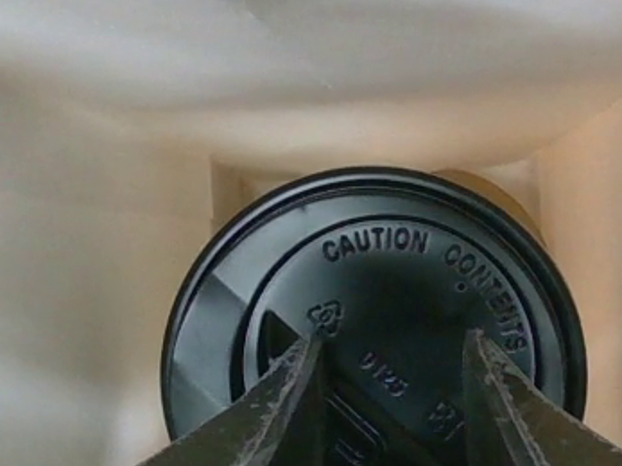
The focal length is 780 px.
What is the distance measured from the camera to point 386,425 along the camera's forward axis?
0.141 metres

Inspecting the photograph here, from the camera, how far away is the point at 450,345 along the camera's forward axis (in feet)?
0.462

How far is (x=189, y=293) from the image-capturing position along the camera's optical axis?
5.84 inches

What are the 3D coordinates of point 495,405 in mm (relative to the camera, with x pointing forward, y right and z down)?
(105, 26, 24)

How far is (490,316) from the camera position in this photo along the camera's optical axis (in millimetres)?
140

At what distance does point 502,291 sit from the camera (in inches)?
5.49

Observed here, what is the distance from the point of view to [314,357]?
136 millimetres

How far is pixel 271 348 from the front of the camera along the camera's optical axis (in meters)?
0.146

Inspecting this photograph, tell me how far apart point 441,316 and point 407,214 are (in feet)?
0.065

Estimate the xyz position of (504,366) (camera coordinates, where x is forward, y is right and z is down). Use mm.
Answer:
(124, 32, 22)

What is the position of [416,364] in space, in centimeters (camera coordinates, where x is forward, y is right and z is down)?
(14.1, 2.0, 2.4)

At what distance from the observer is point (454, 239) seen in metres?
0.141

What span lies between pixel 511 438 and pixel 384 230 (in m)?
0.058

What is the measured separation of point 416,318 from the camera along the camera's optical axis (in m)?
0.142
